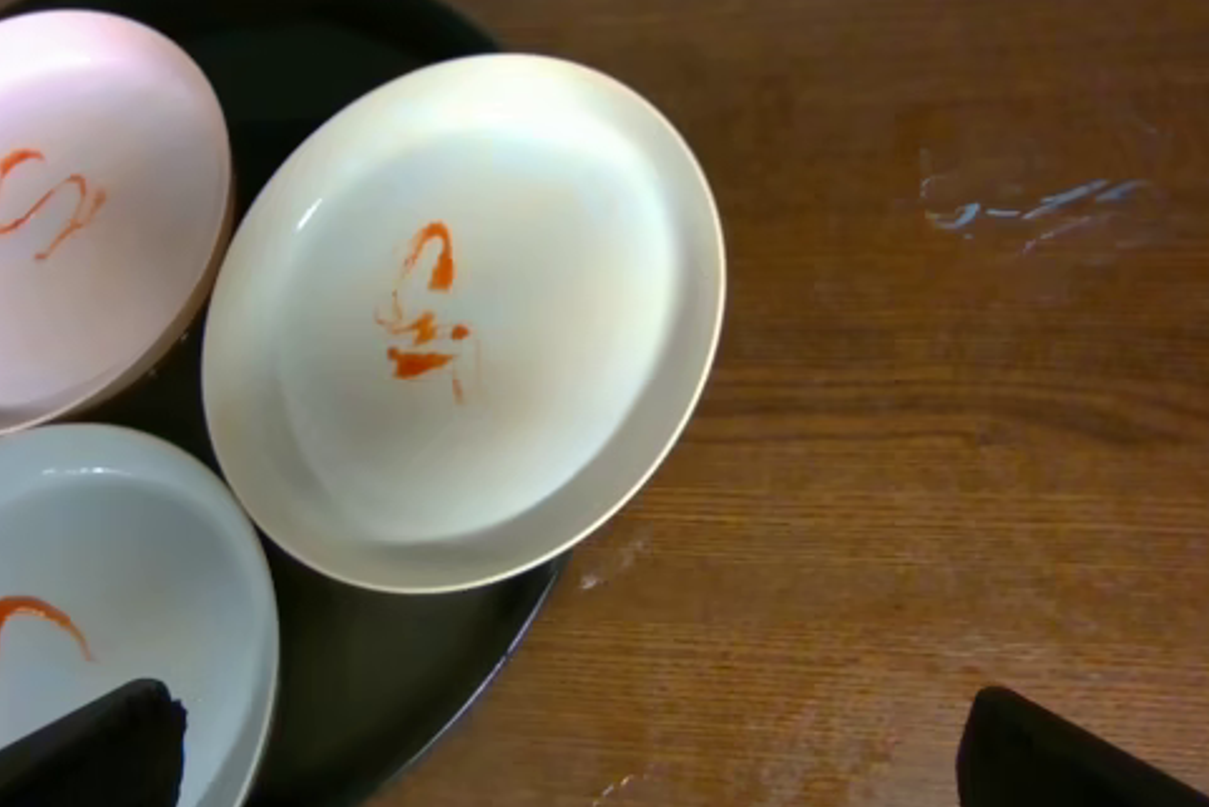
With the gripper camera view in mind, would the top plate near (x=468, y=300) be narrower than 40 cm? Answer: Yes.
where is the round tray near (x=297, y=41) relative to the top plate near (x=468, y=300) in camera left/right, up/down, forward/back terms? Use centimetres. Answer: Left 8.3 cm, up 12.4 cm, forward 6.8 cm.
